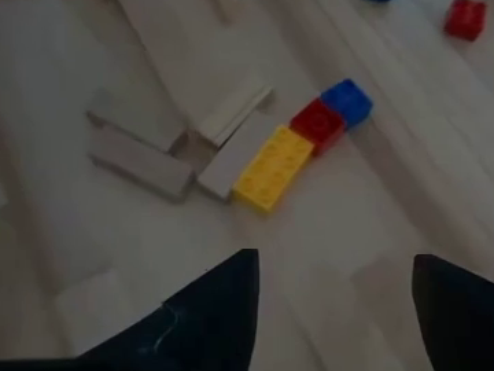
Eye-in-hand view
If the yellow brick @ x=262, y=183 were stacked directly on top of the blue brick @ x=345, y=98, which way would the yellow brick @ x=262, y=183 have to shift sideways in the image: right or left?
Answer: right
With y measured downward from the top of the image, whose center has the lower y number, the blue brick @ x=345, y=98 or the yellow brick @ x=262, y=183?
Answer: the blue brick
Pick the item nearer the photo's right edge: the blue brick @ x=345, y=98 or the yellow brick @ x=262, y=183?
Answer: the blue brick
